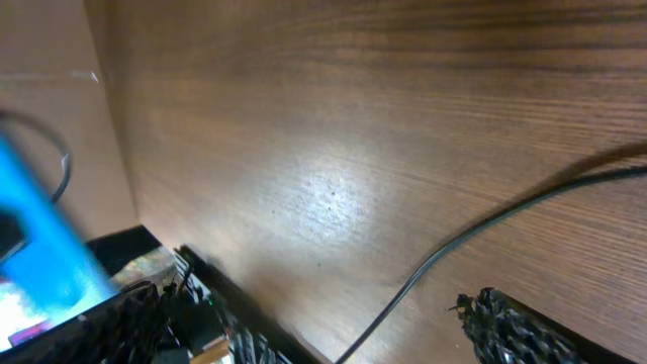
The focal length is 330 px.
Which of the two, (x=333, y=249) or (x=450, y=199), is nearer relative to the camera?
(x=450, y=199)

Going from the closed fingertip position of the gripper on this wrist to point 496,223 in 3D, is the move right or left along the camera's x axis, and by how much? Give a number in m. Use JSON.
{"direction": "right", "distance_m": 0.102}

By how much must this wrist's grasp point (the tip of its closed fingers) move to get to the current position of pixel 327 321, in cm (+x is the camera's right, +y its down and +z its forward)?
(0.7, 11.1, 24.7)

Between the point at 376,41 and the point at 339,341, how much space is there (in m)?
0.283

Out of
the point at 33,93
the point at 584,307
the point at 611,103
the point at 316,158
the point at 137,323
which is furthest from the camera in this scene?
the point at 33,93

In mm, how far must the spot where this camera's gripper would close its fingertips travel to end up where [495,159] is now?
137

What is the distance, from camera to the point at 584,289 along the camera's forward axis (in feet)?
0.539

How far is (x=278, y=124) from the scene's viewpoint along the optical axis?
0.318 meters

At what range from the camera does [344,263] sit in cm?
29.6

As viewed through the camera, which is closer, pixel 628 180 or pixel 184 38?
pixel 628 180

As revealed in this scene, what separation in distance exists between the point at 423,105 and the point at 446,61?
2.9cm

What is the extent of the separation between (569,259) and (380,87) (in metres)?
0.146

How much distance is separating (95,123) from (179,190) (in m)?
0.406

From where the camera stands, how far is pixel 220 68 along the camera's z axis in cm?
37.4

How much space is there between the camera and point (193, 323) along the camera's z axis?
46.3cm

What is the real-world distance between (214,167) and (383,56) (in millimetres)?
308

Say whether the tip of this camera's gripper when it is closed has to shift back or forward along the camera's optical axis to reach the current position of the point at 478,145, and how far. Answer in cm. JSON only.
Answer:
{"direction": "forward", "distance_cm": 9.0}

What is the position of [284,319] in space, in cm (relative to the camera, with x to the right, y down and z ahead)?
(-4.5, 17.3, 41.2)

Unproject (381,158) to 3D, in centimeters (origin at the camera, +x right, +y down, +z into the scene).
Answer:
(4.4, -1.6, 23.7)

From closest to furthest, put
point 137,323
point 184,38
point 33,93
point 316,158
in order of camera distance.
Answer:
1. point 137,323
2. point 316,158
3. point 184,38
4. point 33,93

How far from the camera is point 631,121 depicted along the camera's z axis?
0.450 ft

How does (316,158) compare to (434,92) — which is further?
(316,158)

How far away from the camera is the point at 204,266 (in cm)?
59.1

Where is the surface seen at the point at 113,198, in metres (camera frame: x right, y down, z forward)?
(-0.547, 0.047, 0.862)

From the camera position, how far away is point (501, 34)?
6.40 inches

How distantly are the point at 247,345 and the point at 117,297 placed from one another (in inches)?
16.54

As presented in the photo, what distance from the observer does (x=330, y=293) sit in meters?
0.325
